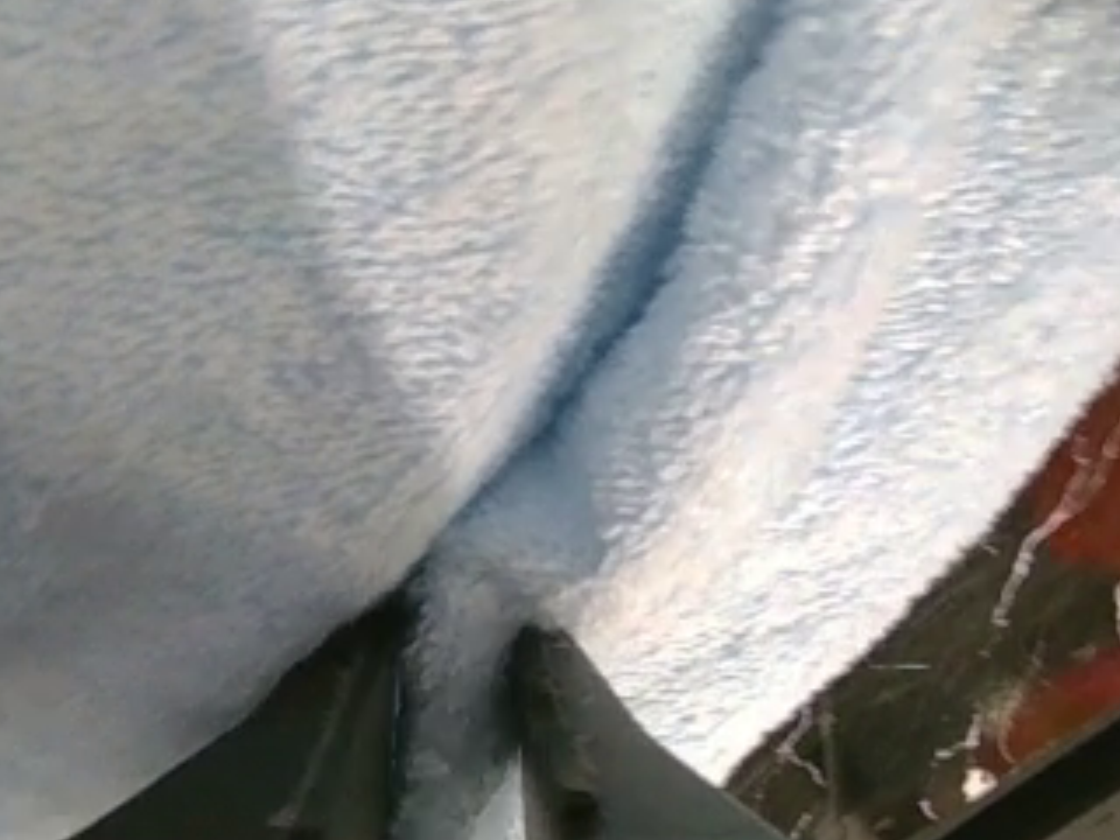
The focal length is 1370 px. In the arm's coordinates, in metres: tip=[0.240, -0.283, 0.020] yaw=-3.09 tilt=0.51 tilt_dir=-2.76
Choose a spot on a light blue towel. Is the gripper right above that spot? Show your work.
Light blue towel: pixel (36, 134)
Where the gripper would land: (449, 641)
Error right in the picture ≈ -0.033 m
Error up in the picture ≈ 0.068 m
Picture right, in the arm's axes = (cos(yaw), sin(yaw)) = (cos(-3.09), sin(-3.09)) = (-0.999, -0.052)
Picture up, in the arm's axes = (-sin(yaw), cos(yaw)) = (0.052, -0.999)
Move = error right × picture right + error up × picture up = -0.033 × (-0.999, -0.052) + 0.068 × (0.052, -0.999) = (0.037, -0.066) m
Target = tip + move = (0.240, -0.283) + (0.037, -0.066) = (0.277, -0.349) m
Distance to move = √(0.037² + (-0.066)²) = 0.076 m
Lined up (within 0.02 m)? 0.076 ≥ 0.02, so no
